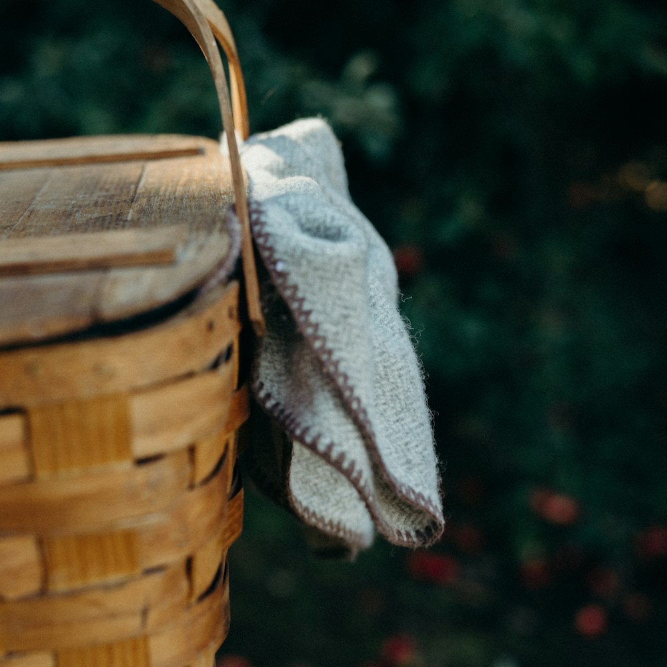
Q: Tell me how far into the scene the folded blanket located at [335, 355] sits, measured from the camera.
A: I'd estimate 66.2 cm.
